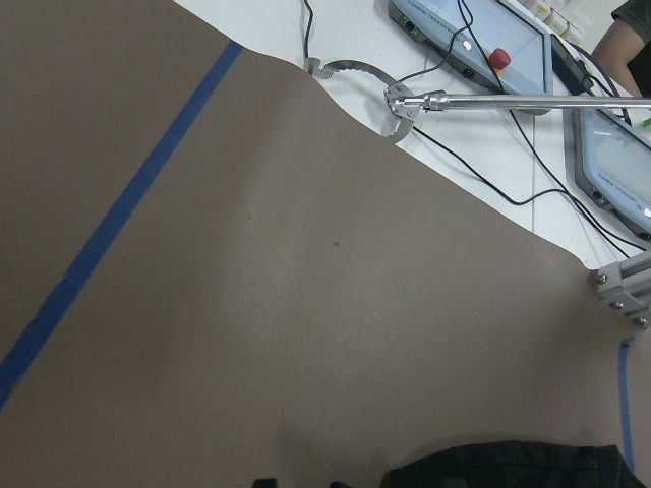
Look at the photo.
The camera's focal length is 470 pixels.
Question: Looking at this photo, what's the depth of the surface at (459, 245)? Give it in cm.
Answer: 36.7 cm.

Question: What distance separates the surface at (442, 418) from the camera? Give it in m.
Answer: 0.292 m.

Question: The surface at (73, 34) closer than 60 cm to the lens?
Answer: Yes.

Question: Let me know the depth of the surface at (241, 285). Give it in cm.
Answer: 26.6 cm.

